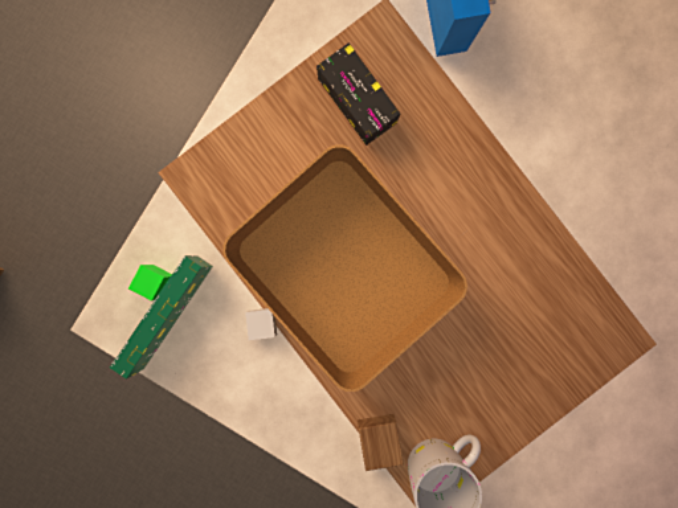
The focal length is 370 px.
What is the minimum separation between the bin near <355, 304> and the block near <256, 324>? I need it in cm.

0.8

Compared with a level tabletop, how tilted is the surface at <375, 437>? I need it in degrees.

0

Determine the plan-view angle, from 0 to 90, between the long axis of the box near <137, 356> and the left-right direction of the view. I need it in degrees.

56

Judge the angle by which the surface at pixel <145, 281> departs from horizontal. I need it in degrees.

0

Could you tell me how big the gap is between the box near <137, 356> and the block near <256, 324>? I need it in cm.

7.3

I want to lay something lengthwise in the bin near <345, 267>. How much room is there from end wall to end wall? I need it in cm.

23.3

